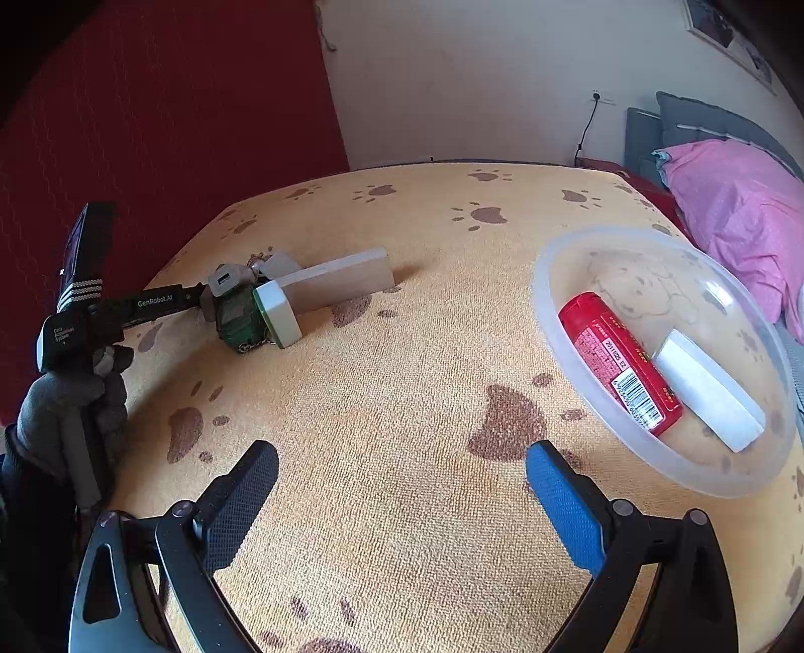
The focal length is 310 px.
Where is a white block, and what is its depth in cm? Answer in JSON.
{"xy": [272, 302], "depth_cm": 18.3}
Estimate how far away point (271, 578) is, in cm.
11.1
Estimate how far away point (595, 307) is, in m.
0.149
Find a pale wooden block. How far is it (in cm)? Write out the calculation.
Location: (364, 273)
Edges: (330, 261), (342, 301)
Size in pixels = sqrt((342 - 330)^2 + (301 - 261)^2) = 42 px
Actual size: about 3.1 cm
Depth = focal length * actual size / size in pixels = 310 * 3.1 / 42 = 22.9 cm
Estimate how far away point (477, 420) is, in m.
0.153
